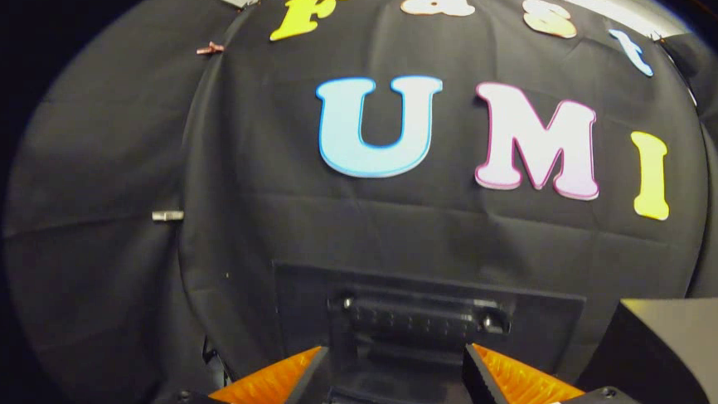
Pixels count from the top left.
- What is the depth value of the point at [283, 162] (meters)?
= 0.704
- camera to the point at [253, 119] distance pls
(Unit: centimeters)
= 74.3
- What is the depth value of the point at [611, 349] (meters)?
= 0.139
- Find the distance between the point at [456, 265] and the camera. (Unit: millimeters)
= 582
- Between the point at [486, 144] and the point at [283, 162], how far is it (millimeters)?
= 510
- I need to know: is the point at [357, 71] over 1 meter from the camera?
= no
